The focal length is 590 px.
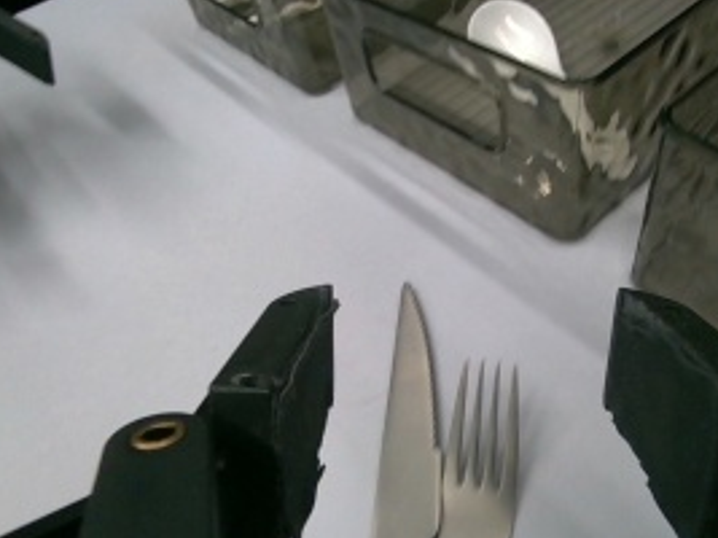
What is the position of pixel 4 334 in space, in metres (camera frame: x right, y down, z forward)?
(-0.158, 0.030, 0.274)

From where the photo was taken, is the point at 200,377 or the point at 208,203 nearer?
the point at 200,377

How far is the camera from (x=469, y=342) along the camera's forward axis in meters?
0.21

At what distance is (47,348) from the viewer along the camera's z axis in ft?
0.86

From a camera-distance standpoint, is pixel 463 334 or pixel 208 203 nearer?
pixel 463 334

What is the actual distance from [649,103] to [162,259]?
0.713ft

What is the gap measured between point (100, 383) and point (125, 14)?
32.5 cm

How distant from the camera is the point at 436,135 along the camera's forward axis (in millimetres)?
255

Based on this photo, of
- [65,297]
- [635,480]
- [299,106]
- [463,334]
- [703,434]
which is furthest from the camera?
[299,106]

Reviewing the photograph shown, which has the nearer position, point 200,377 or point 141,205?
point 200,377

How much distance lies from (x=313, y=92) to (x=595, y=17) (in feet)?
0.55

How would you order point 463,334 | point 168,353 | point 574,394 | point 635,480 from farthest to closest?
point 168,353 → point 463,334 → point 574,394 → point 635,480

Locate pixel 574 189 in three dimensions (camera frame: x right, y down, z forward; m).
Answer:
(0.079, -0.029, 0.208)

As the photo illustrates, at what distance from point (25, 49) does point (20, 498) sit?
0.20 m

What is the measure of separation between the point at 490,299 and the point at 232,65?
244 millimetres

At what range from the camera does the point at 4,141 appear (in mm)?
378

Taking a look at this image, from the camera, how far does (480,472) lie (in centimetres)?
18.3

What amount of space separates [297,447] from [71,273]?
0.25m

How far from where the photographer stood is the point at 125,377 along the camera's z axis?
0.795ft

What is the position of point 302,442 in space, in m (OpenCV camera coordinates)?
(-0.008, 0.024, 0.081)

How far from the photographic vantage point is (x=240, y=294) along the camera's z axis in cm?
25.6

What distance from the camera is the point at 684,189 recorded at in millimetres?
165

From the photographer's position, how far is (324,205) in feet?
0.91
